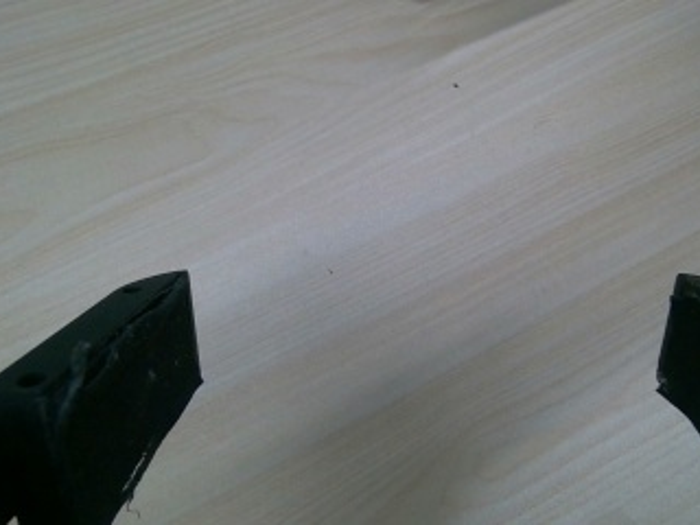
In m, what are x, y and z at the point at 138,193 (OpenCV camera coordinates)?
(-0.086, -0.028, 0.201)

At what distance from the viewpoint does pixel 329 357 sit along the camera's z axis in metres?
0.173

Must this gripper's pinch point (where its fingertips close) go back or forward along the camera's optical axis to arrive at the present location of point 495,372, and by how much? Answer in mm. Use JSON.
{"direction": "forward", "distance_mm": 55}

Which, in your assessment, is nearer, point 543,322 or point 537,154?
point 543,322

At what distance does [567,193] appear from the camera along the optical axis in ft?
0.630

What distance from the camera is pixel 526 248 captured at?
7.25 inches

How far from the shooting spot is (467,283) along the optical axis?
18.0cm

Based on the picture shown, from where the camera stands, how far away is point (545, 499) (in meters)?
0.152

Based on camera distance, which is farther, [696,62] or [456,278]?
[696,62]

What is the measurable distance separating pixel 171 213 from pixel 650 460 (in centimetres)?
20.0

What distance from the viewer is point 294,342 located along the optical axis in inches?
6.92

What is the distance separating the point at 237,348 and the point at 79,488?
11.3 centimetres

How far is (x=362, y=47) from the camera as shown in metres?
0.224

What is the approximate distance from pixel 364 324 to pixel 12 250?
14.1 cm

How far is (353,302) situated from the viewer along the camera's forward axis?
180mm

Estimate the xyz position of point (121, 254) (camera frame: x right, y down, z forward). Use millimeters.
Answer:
(-89, -3, 192)

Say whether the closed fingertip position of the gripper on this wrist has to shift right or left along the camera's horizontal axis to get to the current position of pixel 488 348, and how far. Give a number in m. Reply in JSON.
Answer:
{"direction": "right", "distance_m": 0.033}

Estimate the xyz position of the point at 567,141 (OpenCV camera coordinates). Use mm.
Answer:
(96, -53, 201)

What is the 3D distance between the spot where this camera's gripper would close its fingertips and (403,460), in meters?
0.076

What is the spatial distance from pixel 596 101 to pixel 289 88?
139 millimetres

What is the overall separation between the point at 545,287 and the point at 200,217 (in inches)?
5.49

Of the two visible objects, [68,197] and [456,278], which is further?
[68,197]

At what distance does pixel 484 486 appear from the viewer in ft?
0.508

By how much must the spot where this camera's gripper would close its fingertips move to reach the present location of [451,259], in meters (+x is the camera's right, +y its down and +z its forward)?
(0.022, -0.009, 0.072)

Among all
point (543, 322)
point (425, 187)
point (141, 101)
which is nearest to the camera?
point (543, 322)

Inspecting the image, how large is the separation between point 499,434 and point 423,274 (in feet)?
0.208

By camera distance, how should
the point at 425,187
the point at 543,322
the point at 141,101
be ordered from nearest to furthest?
the point at 543,322 < the point at 425,187 < the point at 141,101
